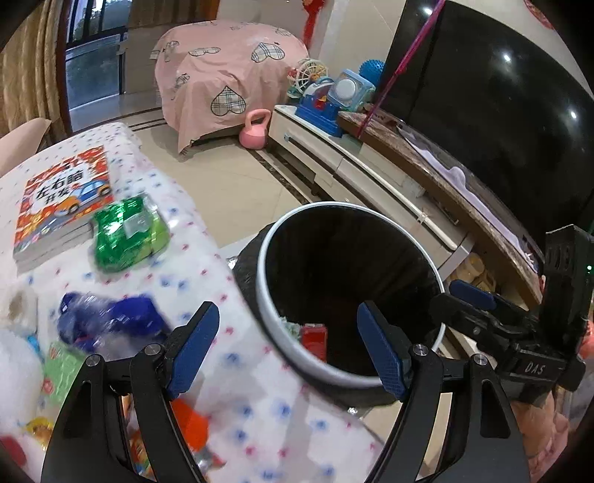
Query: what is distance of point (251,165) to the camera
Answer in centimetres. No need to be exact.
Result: Roughly 123 cm.
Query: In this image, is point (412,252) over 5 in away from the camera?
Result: Yes
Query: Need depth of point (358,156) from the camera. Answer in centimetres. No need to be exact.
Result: Roughly 87 cm from the viewpoint.
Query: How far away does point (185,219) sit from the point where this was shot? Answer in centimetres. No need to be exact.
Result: That's 24 cm.
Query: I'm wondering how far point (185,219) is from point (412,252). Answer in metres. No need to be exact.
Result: Approximately 0.27 m.
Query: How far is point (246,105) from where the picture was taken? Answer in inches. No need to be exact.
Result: I'd estimate 45 in.
